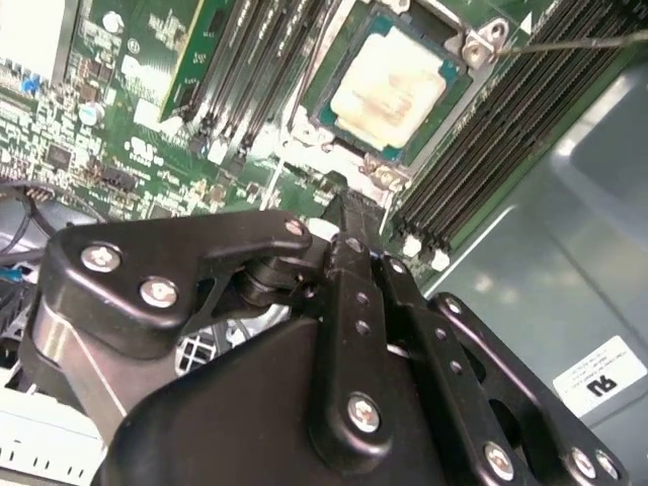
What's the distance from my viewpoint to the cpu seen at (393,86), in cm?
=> Roughly 18.2 centimeters
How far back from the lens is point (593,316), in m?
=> Roughly 0.152 meters
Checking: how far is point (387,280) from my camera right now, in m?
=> Roughly 0.120 meters
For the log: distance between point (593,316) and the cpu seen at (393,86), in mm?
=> Roughly 126 millimeters
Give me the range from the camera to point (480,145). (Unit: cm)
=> Roughly 20.4 centimeters
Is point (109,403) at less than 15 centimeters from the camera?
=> Yep
